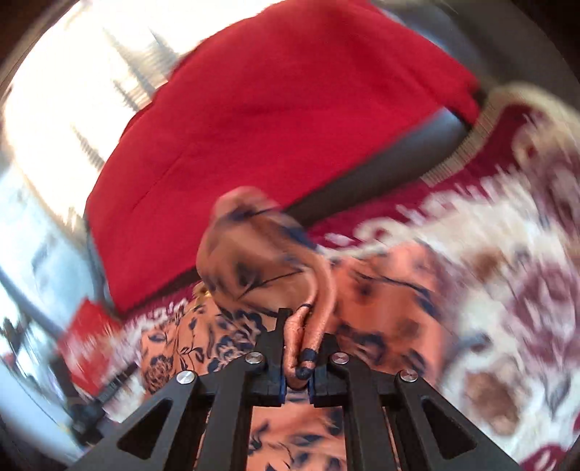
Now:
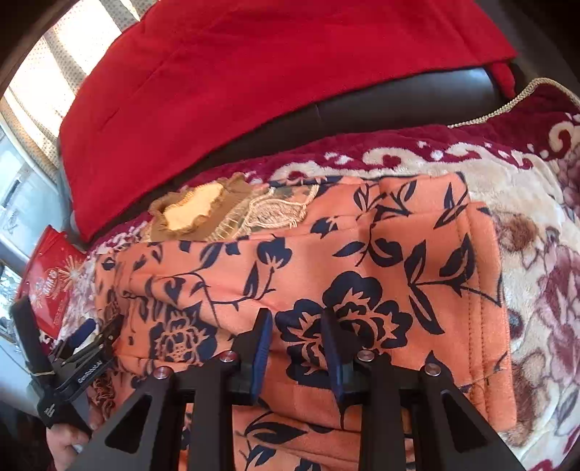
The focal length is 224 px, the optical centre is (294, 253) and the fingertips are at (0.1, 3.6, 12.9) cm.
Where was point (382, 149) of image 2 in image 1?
[370, 222]
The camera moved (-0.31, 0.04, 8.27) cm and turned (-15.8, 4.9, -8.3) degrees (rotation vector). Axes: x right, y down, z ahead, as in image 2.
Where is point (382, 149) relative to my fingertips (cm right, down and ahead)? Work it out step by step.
Match in image 1: (370, 222)
Lens distortion: too large to triangulate
Estimated depth: about 21.2 cm
Right of the camera: about 9.6 cm
Down from the camera: about -11.4 cm
Offset = (right, down, depth) - fingertips = (9.6, -11.4, 21.2) - (0.1, 3.6, 12.9) = (9.5, -15.0, 8.3) cm
If I closed now, would that point be between the fingertips? no
